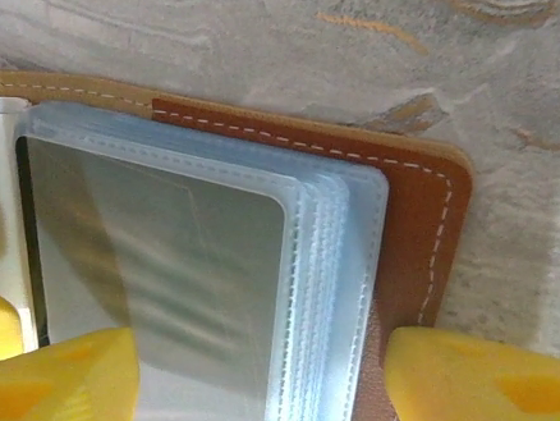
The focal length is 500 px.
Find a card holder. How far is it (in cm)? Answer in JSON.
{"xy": [233, 248], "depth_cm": 8.3}
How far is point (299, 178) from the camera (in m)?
0.077
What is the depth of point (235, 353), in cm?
9.1
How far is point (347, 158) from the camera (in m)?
0.083
